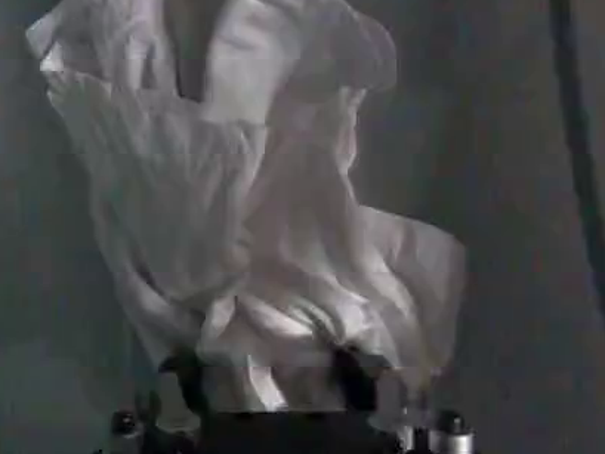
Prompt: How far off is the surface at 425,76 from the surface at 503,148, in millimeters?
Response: approximately 55 millimeters

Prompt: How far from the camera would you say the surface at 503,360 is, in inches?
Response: approximately 9.7 inches

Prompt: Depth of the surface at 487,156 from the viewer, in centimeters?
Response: approximately 26.3 centimeters

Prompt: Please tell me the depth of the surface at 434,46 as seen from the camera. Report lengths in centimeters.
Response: approximately 26.8 centimeters

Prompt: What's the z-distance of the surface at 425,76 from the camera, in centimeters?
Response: approximately 26.6 centimeters

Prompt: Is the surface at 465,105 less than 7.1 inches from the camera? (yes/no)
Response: no

